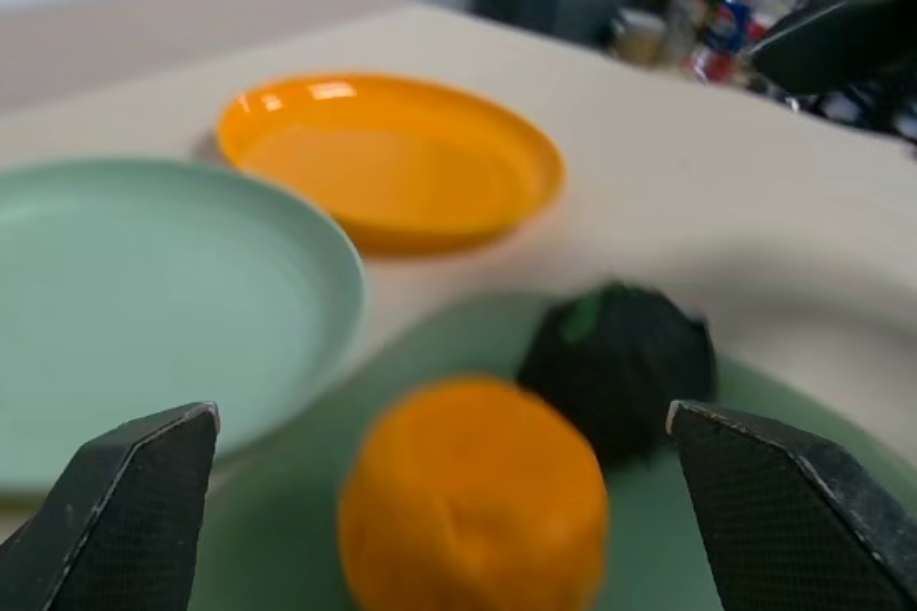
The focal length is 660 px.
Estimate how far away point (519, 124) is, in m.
0.420
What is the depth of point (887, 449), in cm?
24.5
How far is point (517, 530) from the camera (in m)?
0.140
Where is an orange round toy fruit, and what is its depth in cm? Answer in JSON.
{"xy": [474, 520], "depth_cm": 13.9}
